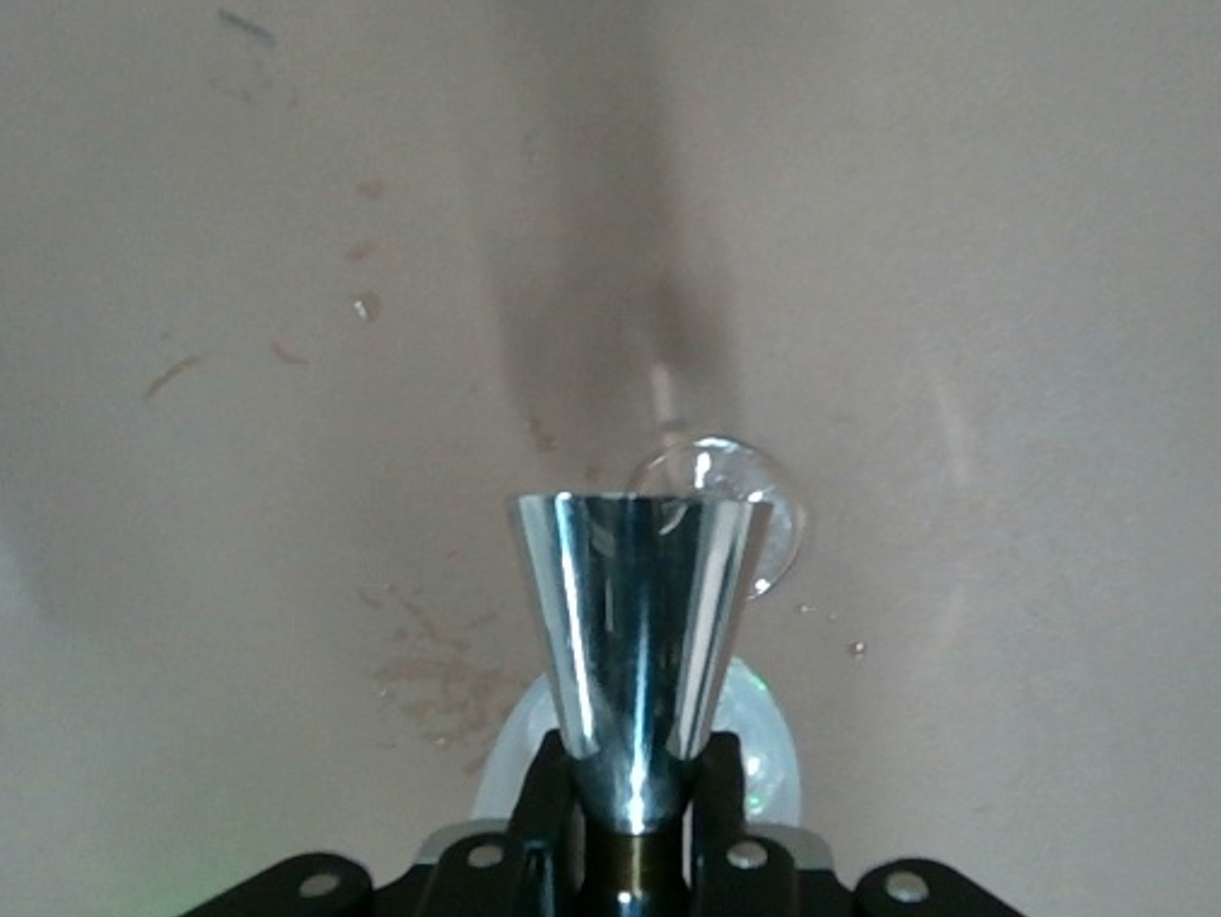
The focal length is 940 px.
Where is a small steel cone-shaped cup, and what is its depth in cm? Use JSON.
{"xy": [638, 575], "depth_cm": 12.8}
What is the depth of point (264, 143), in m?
0.315
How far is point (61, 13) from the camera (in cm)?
30.5
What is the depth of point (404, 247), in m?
0.324
